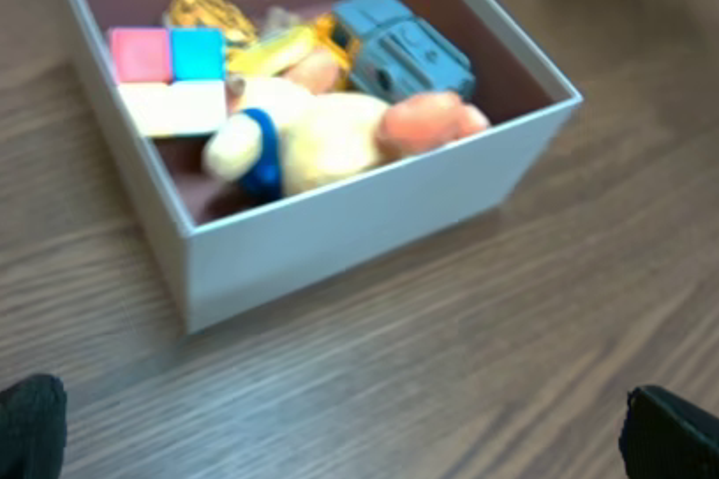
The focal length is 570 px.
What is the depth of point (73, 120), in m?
0.31
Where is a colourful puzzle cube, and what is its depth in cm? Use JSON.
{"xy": [140, 43], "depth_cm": 25.5}
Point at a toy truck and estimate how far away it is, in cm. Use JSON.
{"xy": [402, 60], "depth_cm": 28.5}
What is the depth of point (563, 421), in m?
0.27
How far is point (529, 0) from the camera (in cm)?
46.3
